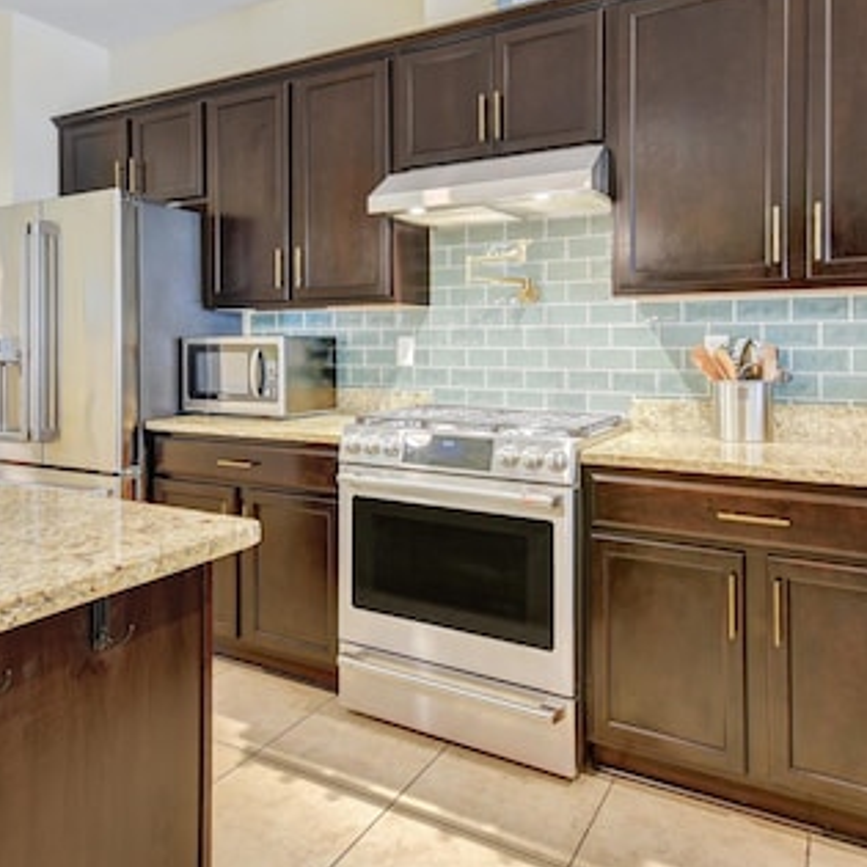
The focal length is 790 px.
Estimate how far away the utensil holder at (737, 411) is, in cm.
236.5
